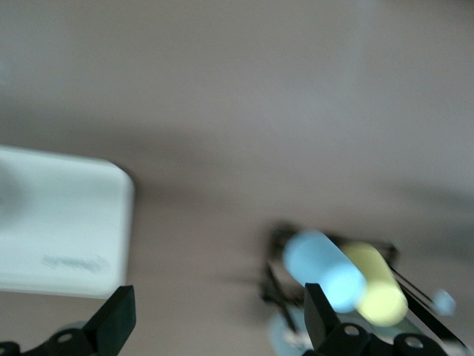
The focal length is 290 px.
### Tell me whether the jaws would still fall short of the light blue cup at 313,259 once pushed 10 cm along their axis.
yes

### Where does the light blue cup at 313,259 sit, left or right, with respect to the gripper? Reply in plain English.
Relative to my fingers, the light blue cup at 313,259 is on my right.

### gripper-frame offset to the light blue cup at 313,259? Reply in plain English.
In the end effector's own frame, reaching the light blue cup at 313,259 takes a move of 10.7 cm right, 5.9 cm down and 20.6 cm forward.

